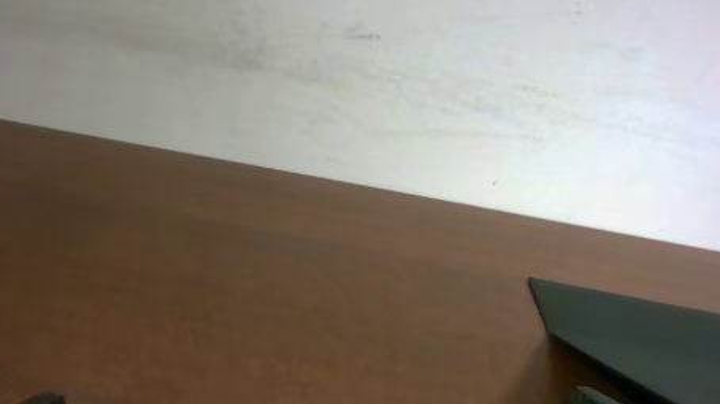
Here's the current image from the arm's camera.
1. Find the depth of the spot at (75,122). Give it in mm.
615 mm.
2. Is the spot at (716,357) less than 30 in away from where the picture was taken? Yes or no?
Yes.
